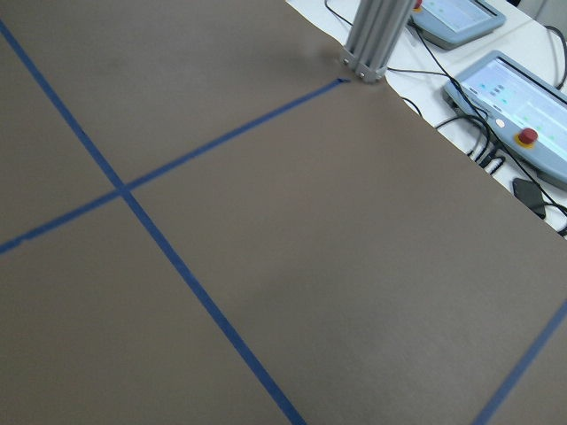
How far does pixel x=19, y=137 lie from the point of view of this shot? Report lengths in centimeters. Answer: 45.0
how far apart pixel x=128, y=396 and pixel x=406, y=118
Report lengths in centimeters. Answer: 48.1
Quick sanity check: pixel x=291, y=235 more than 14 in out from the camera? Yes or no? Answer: yes
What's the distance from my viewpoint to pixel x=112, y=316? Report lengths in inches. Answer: 14.5
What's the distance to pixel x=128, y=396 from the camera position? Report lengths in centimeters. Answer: 33.6
